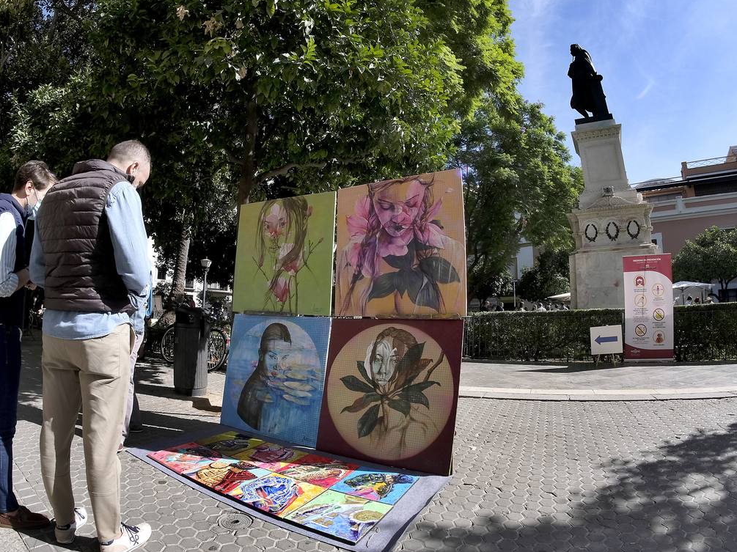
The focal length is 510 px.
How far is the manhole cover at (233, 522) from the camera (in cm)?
312.7
